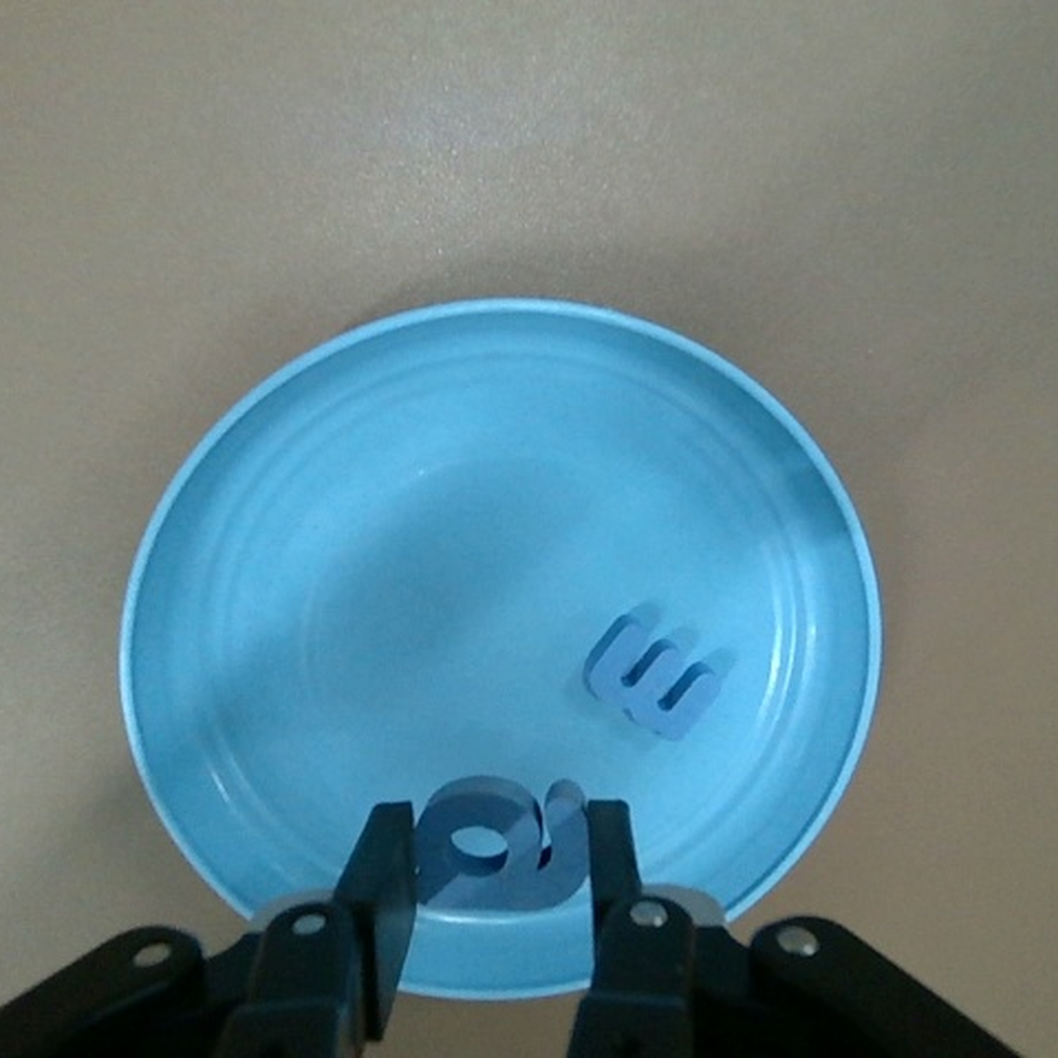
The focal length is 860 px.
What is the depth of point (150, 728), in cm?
21.8
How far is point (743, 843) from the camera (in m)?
0.25
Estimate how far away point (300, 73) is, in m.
0.20
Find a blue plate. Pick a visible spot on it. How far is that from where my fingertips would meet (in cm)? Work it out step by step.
Where the fingertips would meet: pixel (499, 843), depth ~ 16.4 cm
Blue plate: pixel (386, 563), depth ~ 23.3 cm
Ahead = object depth - fingertip depth = 23.3 - 16.4 = 6.9 cm
Right of the fingertips ~ -3.5 cm
Down from the fingertips ~ -5.1 cm
Distance = sqrt(ahead**2 + right**2 + down**2) = sqrt(6.9**2 + (-3.5)**2 + (-5.1)**2) = 9.3 cm
